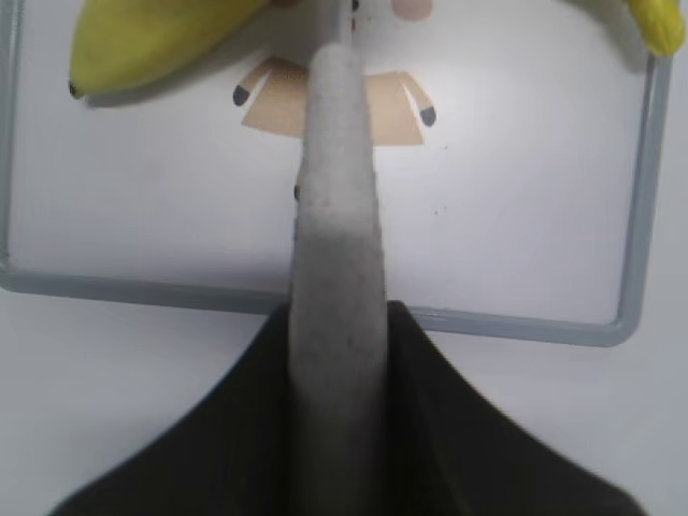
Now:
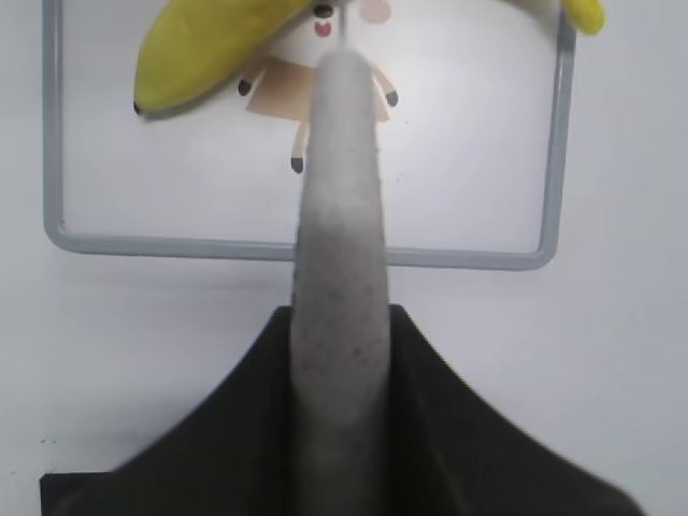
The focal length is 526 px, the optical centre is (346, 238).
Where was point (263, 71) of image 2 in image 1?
[266, 75]
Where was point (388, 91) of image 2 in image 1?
[424, 107]
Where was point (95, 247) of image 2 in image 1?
[47, 289]
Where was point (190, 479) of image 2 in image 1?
on the gripper
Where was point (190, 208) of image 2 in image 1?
[166, 245]
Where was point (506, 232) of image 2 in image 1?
[573, 295]
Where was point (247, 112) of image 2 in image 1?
[243, 125]
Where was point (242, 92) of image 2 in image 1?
[237, 102]
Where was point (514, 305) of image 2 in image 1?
[578, 390]
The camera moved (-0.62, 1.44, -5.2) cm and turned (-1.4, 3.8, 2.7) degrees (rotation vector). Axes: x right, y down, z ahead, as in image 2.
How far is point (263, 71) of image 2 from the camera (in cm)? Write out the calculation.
Match in image 1: (266, 75)
Lens distortion: small
With the camera's turn undone = (266, 75) rotated by (1.4, -3.8, -2.7) degrees = (221, 63)
Parallax in x = 221 - 263 = -42 px
Pixels from centre = 221 - 346 = -125 px
Depth = (focal length * move right - pixels from centre * move ahead) / parallax = (526 * (-0.62) - (-125) * (-5.2)) / (-42) = (-326.12 - 650) / (-42) = -976.12 / (-42) = 23.2 cm
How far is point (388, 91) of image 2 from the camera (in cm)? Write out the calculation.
Match in image 1: (424, 107)
Lens distortion: small
With the camera's turn undone = (424, 107) rotated by (1.4, -3.8, -2.7) degrees = (383, 92)
Parallax in x = 383 - 388 = -5 px, too small to triangulate
Depth ≈ 22.8 cm
